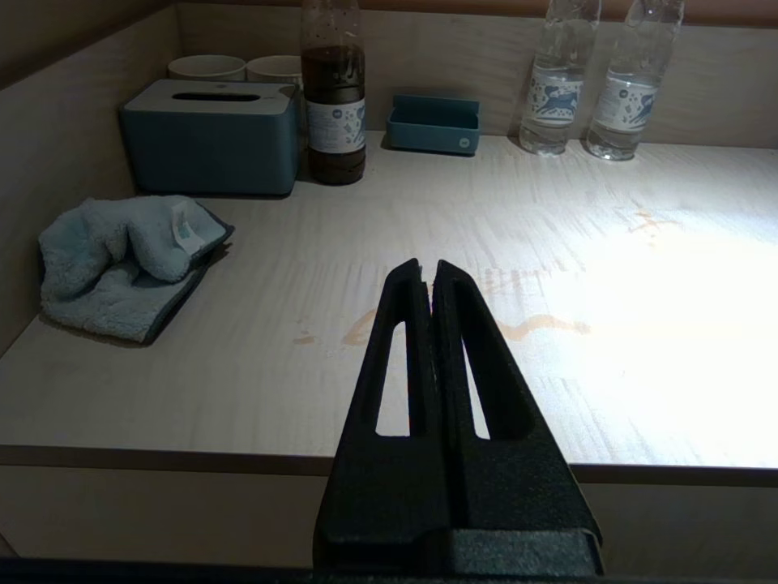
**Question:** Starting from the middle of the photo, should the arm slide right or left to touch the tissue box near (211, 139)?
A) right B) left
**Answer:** B

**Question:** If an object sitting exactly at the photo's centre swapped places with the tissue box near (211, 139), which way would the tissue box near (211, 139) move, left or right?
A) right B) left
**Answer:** A

